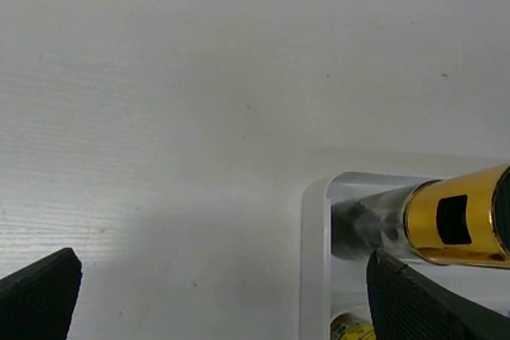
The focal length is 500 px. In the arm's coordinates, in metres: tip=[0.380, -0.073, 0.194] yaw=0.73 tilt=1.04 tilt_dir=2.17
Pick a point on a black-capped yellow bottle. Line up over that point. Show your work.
Black-capped yellow bottle: pixel (492, 215)
Spot straight below the gripper: (169, 264)
Error right in the picture ≈ 0.101 m
Error up in the picture ≈ 0.016 m
Picture right, in the arm's axes = (cos(yaw), sin(yaw)) = (cos(0.73), sin(0.73)) = (0.745, 0.667)
Picture up, in the arm's axes = (-sin(yaw), cos(yaw)) = (-0.667, 0.745)
Move = error right × picture right + error up × picture up = 0.101 × (0.745, 0.667) + 0.016 × (-0.667, 0.745) = (0.065, 0.079) m
Target = tip + move = (0.380, -0.073) + (0.065, 0.079) = (0.445, 0.006) m
Length of the move = √(0.065² + 0.079²) = 0.102 m
Already lined up (within 0.02 m)? 0.102 ≥ 0.02, so no
